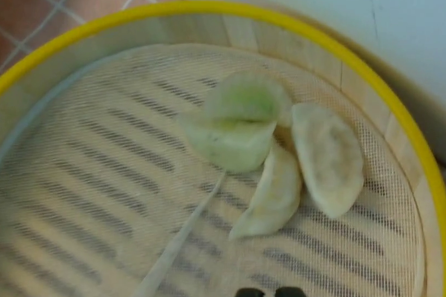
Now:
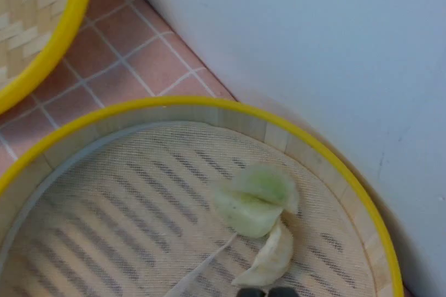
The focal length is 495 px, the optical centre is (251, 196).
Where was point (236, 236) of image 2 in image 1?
[226, 174]
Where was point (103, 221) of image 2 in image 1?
[66, 198]
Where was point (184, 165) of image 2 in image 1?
[141, 106]
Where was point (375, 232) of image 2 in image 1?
[389, 115]
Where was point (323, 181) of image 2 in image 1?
[311, 72]
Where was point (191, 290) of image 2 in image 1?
[183, 255]
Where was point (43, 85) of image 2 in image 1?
out of view
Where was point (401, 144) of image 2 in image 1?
out of view
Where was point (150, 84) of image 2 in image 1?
hidden
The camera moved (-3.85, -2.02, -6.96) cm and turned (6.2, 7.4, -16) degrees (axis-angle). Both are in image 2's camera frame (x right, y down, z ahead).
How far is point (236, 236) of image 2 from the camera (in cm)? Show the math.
In image 1: (226, 174)
Lens distortion: small
Without the rotation = (226, 174) rotated by (-6.2, -7.4, 16) degrees = (162, 212)
Parallax in x = 162 − 236 = -74 px
Pixels from centre = 162 − 251 = -89 px
Depth = (focal length × move right − pixels from centre × move ahead) / parallax = (495 × (-3.85) − (-89) × (-6.96)) / (-74) = (-1905.75 − 619.44) / (-74) = -2525.19 / (-74) = 34.1 cm
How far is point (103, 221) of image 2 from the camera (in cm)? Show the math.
In image 1: (66, 198)
Lens distortion: small
Without the rotation = (66, 198) rotated by (-6.2, -7.4, 16) degrees = (-11, 189)
Parallax in x = -11 − 103 = -114 px
Pixels from centre = -11 − 251 = -262 px
Depth = (focal length × move right − pixels from centre × move ahead) / parallax = (495 × (-3.85) − (-262) × (-6.96)) / (-114) = (-1905.75 − 1823.52) / (-114) = -3729.27 / (-114) = 32.7 cm
